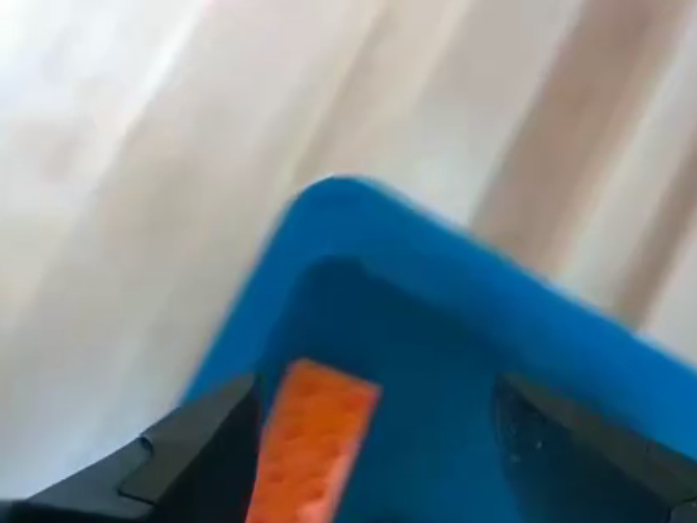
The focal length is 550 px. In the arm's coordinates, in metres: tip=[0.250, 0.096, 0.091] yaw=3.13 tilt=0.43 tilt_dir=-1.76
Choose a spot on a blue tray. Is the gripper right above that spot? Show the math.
Blue tray: at (379, 297)
Where the gripper would land: (347, 375)
Offset right in the image ≈ 0.016 m
Offset up in the image ≈ 0.029 m
Image right, in the arm's axes = (cos(yaw), sin(yaw)) = (cos(3.13), sin(3.13)) = (-1.000, 0.012)
Image up, in the arm's axes = (-sin(yaw), cos(yaw)) = (-0.012, -1.000)
Move = offset right * image right + offset up * image up = 0.016 * (-1.000, 0.012) + 0.029 * (-0.012, -1.000) = (-0.016, -0.029) m
New position = tip + move = (0.250, 0.096) + (-0.016, -0.029) = (0.234, 0.067) m
Length of the move = sqrt((-0.016)^2 + (-0.029)^2) = 0.033 m
Lined up (within 0.02 m)? 0.033 >= 0.02, so no
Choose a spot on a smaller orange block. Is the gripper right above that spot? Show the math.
Smaller orange block: at (324, 404)
Where the gripper would land: (347, 375)
Offset right in the image ≈ -0.008 m
Offset up in the image ≈ -0.010 m
Image right, in the arm's axes = (cos(yaw), sin(yaw)) = (cos(3.13), sin(3.13)) = (-1.000, 0.012)
Image up, in the arm's axes = (-sin(yaw), cos(yaw)) = (-0.012, -1.000)
Move = offset right * image right + offset up * image up = -0.008 * (-1.000, 0.012) + (-0.010) * (-0.012, -1.000) = (0.008, 0.010) m
New position = tip + move = (0.250, 0.096) + (0.008, 0.010) = (0.258, 0.106) m
Length of the move = sqrt(0.008^2 + 0.010^2) = 0.013 m
Lined up (within 0.02 m)? 0.013 < 0.02, so yes
